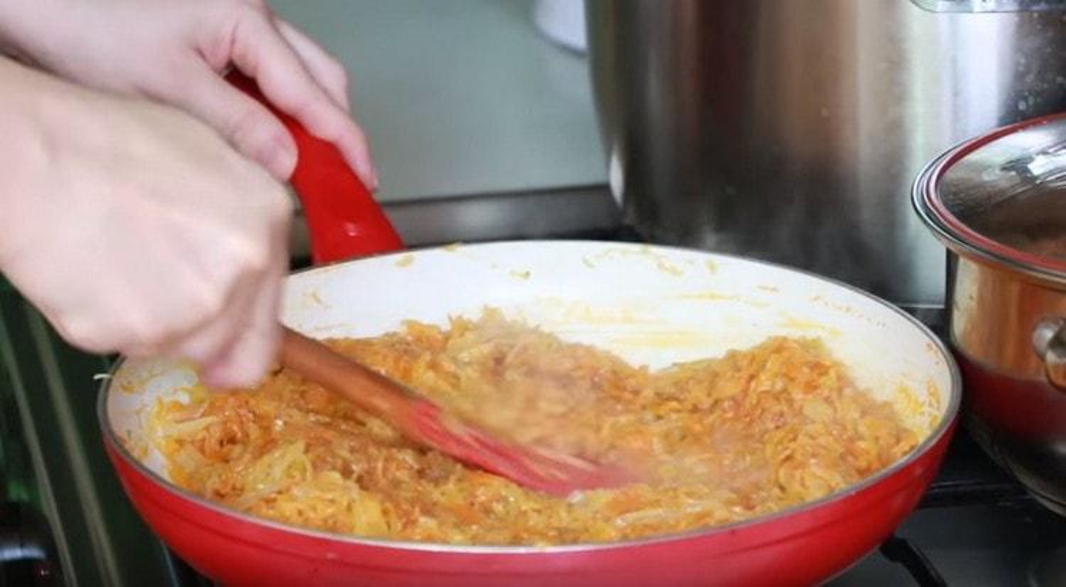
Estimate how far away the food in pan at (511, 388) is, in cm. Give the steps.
Edges: (149, 426), (917, 431)
Actual size ≈ 27.2 cm
Size in pixels = sqrt((917 - 149)^2 + (431 - 426)^2) = 768 px
Focal length ≈ 2860 px
Distance from the camera = focal length * actual size / size in pixels = 2860 * 27.2 / 768 = 101.3 cm
